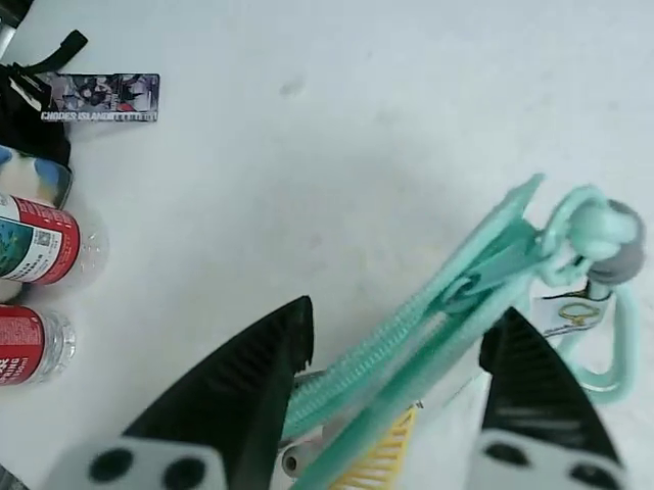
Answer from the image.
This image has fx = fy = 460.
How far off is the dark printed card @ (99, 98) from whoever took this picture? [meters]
0.442 m or so.
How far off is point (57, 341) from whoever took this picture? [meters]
0.390 m or so.
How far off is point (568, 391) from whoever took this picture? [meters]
0.094 m or so.
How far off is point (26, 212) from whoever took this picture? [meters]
0.347 m or so.
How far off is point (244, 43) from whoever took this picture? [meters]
0.434 m or so.
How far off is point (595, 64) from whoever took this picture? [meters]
0.329 m or so.
